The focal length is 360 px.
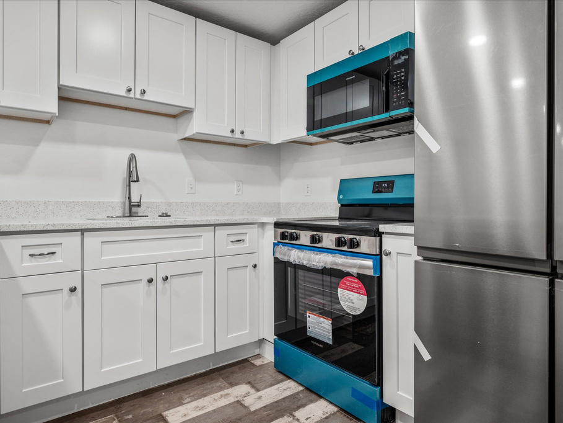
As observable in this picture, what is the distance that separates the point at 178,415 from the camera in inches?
71.2

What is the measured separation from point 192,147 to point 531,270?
2.30 meters

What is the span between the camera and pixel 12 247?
1.62 meters

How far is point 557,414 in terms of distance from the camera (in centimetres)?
98

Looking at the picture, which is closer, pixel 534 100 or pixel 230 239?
pixel 534 100

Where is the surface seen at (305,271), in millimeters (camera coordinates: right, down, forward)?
(132, 334, 2041)

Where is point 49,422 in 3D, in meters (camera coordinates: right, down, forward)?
(-1.13, 1.02, 1.78)

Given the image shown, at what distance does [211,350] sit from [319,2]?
2333 mm

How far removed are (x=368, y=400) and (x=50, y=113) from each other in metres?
2.18

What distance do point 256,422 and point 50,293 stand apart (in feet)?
3.77

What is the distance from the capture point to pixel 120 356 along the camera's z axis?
1.92m

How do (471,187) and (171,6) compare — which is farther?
(171,6)

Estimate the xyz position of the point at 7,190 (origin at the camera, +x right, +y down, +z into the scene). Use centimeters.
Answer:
(-155, -12, 206)

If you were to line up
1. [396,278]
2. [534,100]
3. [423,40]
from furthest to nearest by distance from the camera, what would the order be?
[396,278], [423,40], [534,100]

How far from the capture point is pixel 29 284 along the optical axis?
1.66m

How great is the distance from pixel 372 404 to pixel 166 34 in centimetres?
241

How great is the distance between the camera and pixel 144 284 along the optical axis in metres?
1.99

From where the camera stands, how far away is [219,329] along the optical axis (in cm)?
227

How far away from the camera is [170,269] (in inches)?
81.9

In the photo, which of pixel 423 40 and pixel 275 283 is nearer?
pixel 423 40

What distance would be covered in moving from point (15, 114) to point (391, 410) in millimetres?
2454

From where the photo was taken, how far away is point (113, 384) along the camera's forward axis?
195 centimetres

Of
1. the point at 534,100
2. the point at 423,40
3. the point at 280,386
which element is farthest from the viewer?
the point at 280,386
